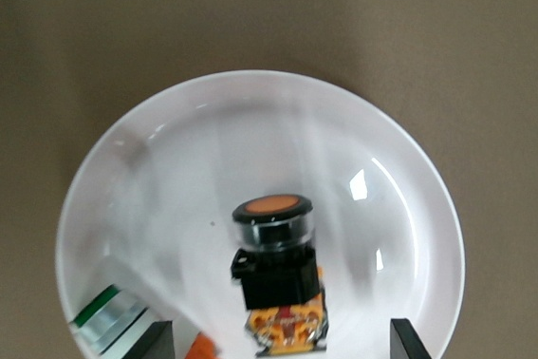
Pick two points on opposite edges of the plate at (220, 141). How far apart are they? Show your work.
True size ≈ 18.3 cm
Edge pixels: (102, 135), (439, 356)
Apparent size = sqrt((439 - 102)^2 + (356 - 135)^2) = 403 px
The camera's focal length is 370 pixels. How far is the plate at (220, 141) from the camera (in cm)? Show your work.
Distance from the camera = focal length * true size / apparent size = 370 * 18.3 / 403 = 16.8 cm
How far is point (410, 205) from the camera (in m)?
0.173
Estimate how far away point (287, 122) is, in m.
0.168
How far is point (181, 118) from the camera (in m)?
0.165
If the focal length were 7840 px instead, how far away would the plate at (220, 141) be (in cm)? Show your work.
Distance from the camera = focal length * true size / apparent size = 7840 * 18.3 / 403 = 356.0 cm
